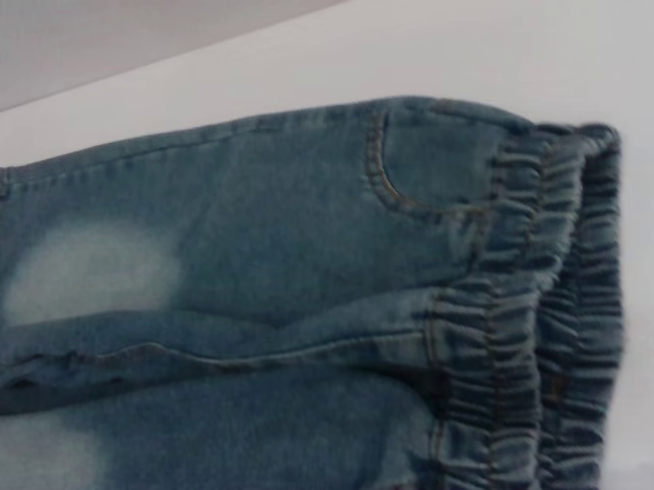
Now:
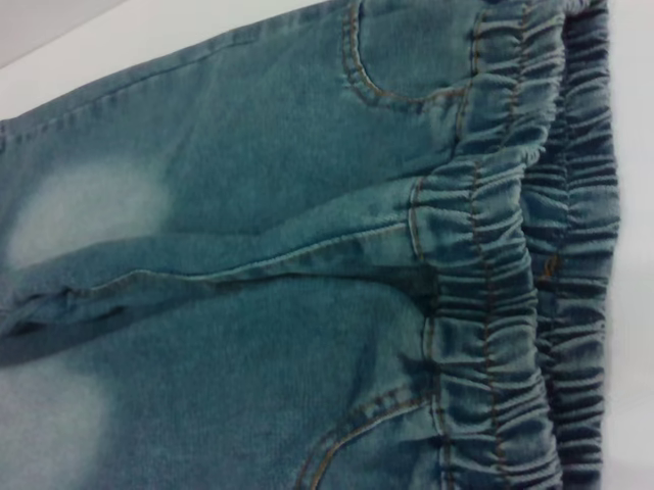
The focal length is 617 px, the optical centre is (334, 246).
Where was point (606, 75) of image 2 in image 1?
[616, 212]
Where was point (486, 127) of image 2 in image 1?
[503, 248]
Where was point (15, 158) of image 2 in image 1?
[20, 208]
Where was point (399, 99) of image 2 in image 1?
[418, 208]
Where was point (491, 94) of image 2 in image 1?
[509, 218]
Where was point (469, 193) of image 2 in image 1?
[485, 312]
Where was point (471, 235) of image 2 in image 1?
[485, 351]
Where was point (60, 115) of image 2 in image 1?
[71, 171]
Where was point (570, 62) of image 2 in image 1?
[585, 197]
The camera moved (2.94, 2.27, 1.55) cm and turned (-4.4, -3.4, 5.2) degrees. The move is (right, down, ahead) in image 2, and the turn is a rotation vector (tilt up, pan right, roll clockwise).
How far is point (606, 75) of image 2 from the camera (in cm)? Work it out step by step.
Match in image 1: (616, 212)
Lens distortion: small
Without the rotation = (616, 212) rotated by (4.4, 3.4, -5.2) degrees = (658, 134)
Disparity in y = 134 - 75 = 59 px
Pixels from centre = 134 - 246 = -112 px
Depth = (focal length · move down - pixels from centre · move ahead) / disparity = (617 · 2.27 - (-112) · 1.55) / 59 = (1400.59 - (-173.6)) / 59 = 1574.19 / 59 = 26.7 cm
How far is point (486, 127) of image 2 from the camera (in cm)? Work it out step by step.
Match in image 1: (503, 248)
Lens distortion: small
Without the rotation = (503, 248) rotated by (4.4, 3.4, -5.2) degrees = (541, 183)
Disparity in y = 183 - 127 = 56 px
Pixels from centre = 183 - 246 = -63 px
Depth = (focal length · move down - pixels from centre · move ahead) / disparity = (617 · 2.27 - (-63) · 1.55) / 56 = (1400.59 - (-97.65)) / 56 = 1498.24 / 56 = 26.8 cm
